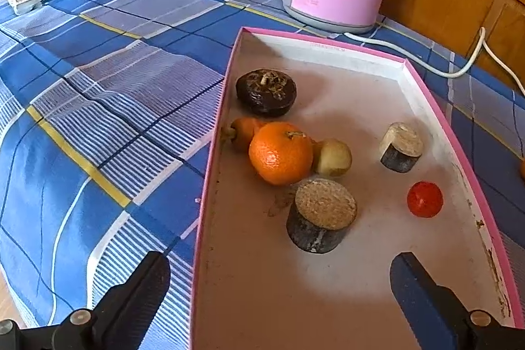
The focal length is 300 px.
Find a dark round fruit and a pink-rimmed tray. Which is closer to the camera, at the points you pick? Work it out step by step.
Dark round fruit: at (266, 91), depth ~ 21.7 cm
Pink-rimmed tray: at (288, 324), depth ~ 13.6 cm
Comparison: 13.6 < 21.7
Closer: pink-rimmed tray
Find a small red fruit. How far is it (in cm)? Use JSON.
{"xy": [424, 198], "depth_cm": 18.1}
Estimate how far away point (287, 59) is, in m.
0.295
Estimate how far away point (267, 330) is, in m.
0.133
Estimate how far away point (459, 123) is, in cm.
29.7
